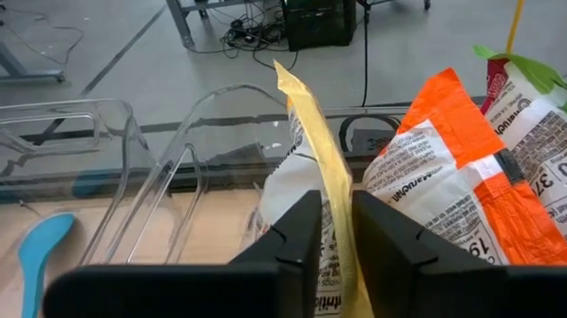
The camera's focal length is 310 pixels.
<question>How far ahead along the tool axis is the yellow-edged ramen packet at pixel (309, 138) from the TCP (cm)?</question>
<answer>1.6 centimetres</answer>
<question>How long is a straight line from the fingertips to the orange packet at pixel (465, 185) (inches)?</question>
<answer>1.7 inches</answer>
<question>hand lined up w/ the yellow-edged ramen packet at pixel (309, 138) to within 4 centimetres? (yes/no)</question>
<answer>Yes</answer>
